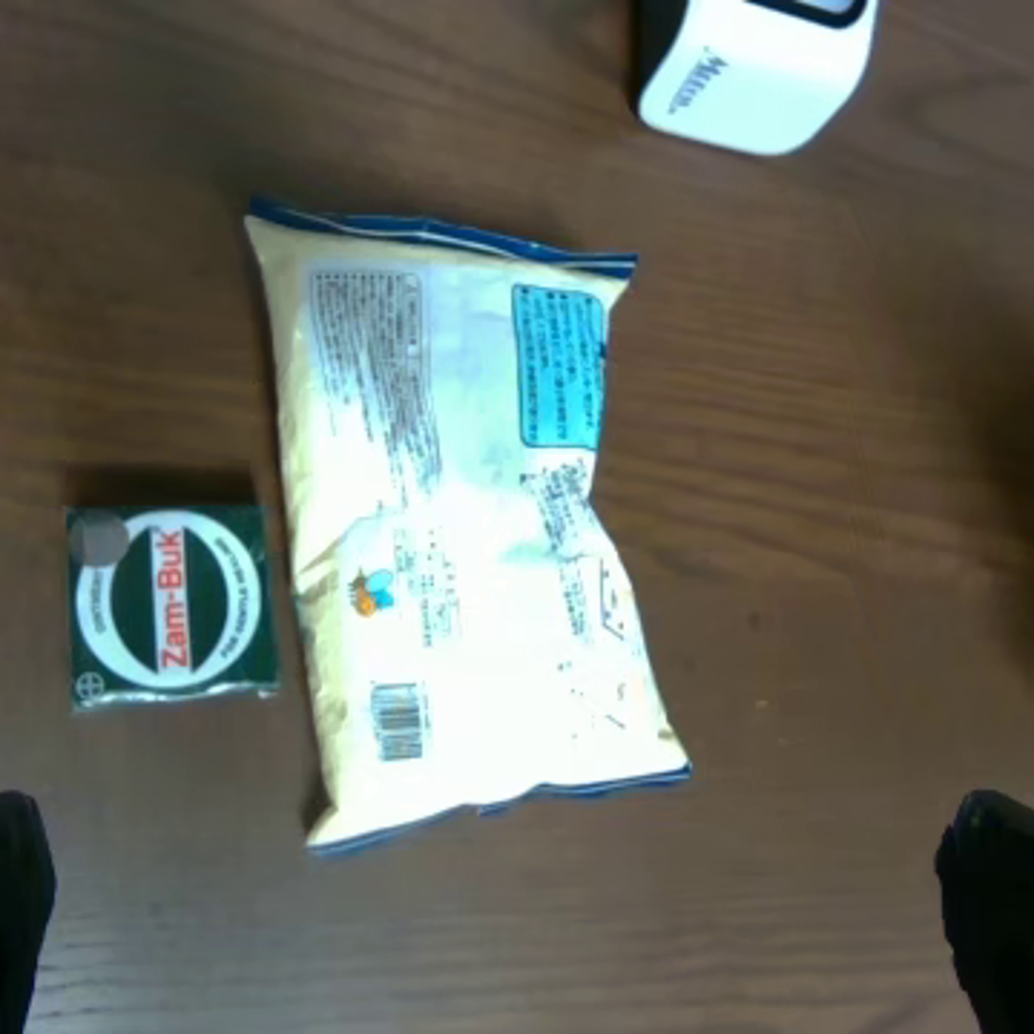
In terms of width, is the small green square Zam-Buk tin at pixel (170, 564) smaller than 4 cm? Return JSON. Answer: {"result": false}
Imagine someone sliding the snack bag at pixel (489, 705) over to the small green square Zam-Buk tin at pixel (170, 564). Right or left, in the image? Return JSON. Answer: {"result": "left"}
